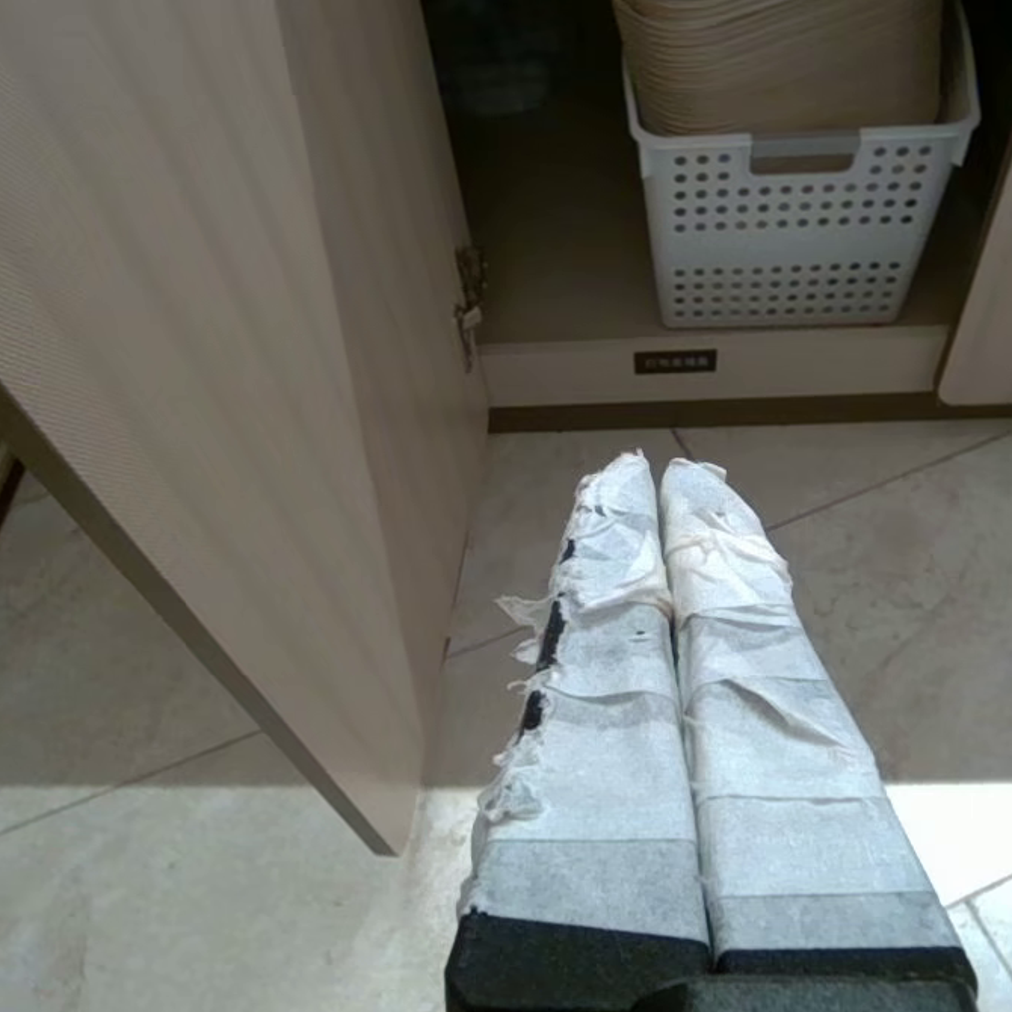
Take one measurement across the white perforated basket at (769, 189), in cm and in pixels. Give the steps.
True size ≈ 24.2 cm
Opposite edges: (647, 210), (962, 156)
Apparent size = √((962 − 647)² + (210 − 156)²) = 320 px
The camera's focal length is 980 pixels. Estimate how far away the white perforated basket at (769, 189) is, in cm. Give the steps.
Distance = focal length × true size ÷ apparent size = 980 × 24.2 ÷ 320 = 74.1 cm
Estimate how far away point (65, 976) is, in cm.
70.8
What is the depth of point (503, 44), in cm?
112.2
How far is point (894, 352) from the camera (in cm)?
85.2
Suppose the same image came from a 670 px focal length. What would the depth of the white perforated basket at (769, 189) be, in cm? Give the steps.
Distance = focal length × true size ÷ apparent size = 670 × 24.2 ÷ 320 = 50.7 cm
